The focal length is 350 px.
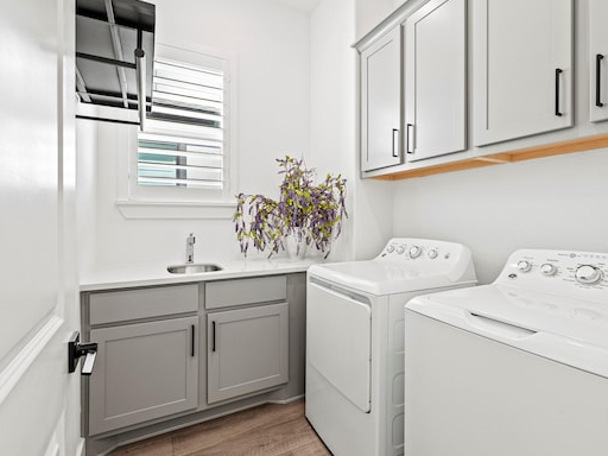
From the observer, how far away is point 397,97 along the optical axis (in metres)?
2.01

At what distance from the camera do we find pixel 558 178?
1516mm

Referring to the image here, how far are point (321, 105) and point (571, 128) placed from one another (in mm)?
1939

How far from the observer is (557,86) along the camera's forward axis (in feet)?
3.95

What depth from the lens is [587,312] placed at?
105 centimetres

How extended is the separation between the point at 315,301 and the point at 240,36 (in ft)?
7.03

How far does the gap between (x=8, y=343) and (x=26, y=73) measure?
0.37 m

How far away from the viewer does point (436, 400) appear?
1218 mm

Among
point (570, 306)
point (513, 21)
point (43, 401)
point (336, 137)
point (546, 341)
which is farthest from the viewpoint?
point (336, 137)

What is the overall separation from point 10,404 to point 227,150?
2417 mm

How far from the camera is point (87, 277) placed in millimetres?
1951

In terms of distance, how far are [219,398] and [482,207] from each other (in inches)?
73.0

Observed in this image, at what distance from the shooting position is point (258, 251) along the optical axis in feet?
9.02

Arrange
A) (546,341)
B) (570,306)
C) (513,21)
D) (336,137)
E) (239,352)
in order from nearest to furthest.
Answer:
(546,341) < (570,306) < (513,21) < (239,352) < (336,137)

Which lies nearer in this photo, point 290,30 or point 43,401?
point 43,401

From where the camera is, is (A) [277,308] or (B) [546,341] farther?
(A) [277,308]

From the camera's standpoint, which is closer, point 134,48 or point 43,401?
point 43,401

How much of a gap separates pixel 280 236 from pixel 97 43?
167 centimetres

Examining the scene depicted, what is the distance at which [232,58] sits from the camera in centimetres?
272

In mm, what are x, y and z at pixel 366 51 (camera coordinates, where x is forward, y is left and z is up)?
(2269, -412, 1161)

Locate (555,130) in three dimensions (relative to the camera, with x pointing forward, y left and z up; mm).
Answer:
(1231, -912, 356)

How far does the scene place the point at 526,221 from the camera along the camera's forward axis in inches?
65.0

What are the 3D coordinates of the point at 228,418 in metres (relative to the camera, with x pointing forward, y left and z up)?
(2.21, 0.46, -1.17)
